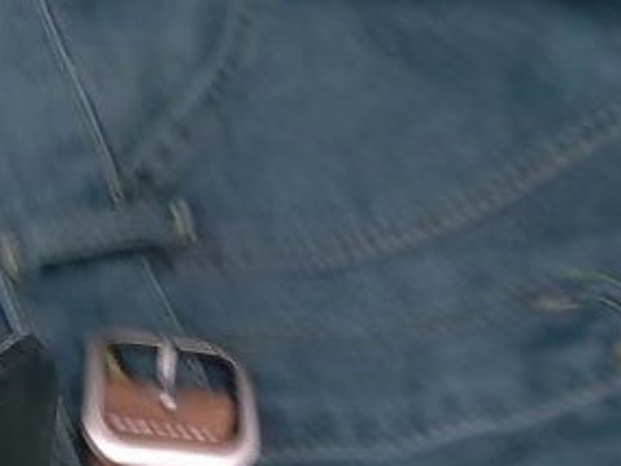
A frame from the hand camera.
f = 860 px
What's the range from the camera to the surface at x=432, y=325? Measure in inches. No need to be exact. 9 inches
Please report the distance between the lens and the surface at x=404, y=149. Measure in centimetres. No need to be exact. 24 centimetres
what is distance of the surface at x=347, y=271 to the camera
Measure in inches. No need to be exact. 9 inches
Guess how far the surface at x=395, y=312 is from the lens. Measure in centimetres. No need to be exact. 22 centimetres
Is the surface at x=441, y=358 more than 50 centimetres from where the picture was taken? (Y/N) N
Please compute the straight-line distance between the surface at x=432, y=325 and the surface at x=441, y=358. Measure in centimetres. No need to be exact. 1 centimetre
